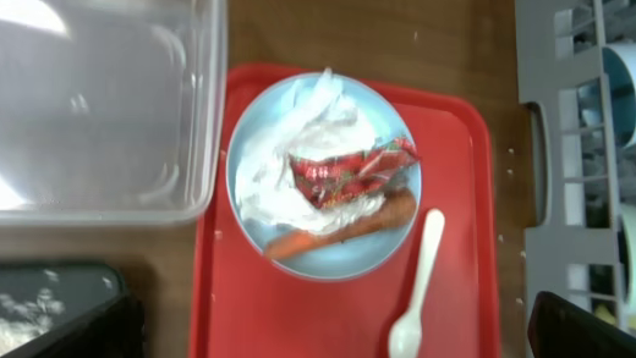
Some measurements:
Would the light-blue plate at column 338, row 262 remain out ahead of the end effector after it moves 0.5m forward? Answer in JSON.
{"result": false}
